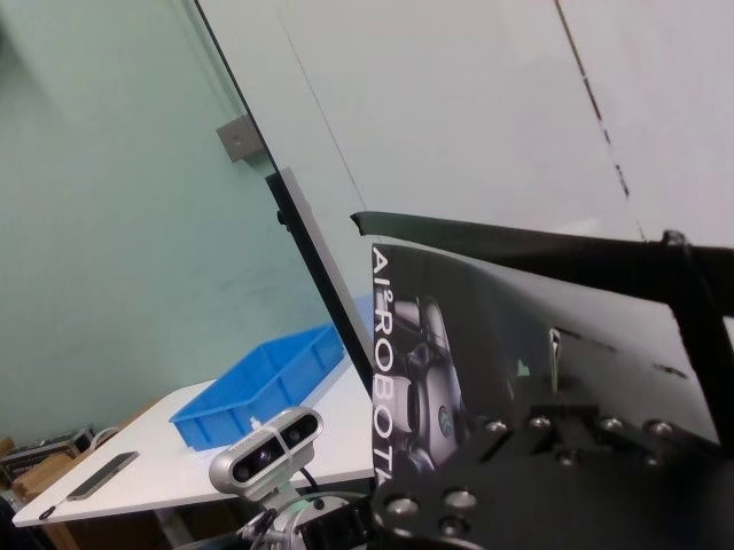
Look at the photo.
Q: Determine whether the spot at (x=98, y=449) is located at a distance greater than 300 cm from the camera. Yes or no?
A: no
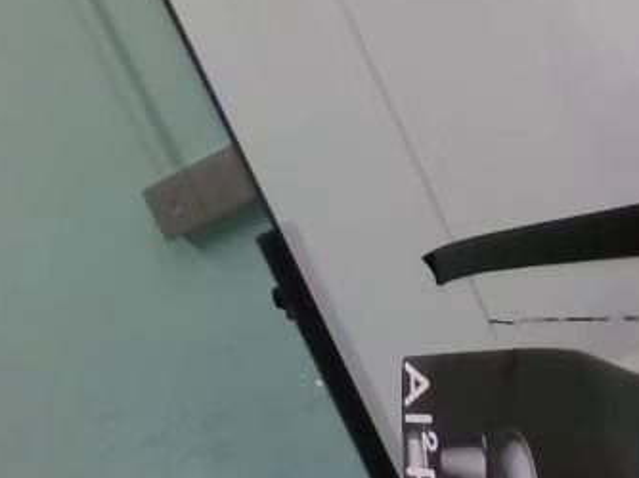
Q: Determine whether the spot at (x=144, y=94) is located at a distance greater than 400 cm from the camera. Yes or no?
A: no
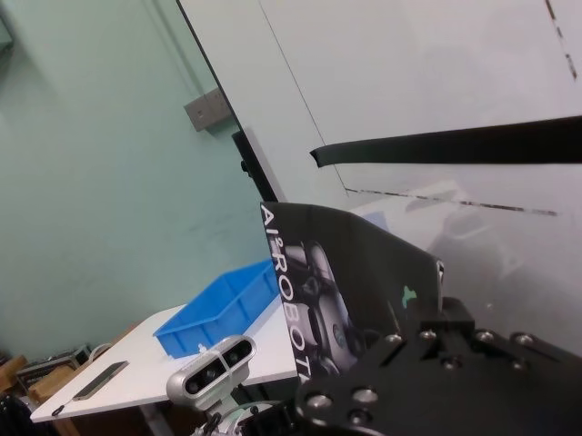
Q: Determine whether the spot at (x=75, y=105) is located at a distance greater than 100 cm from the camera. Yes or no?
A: yes
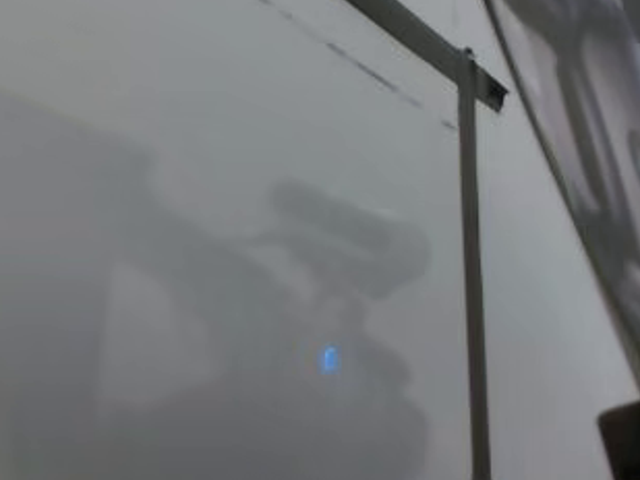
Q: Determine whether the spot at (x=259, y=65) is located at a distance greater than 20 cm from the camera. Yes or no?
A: yes
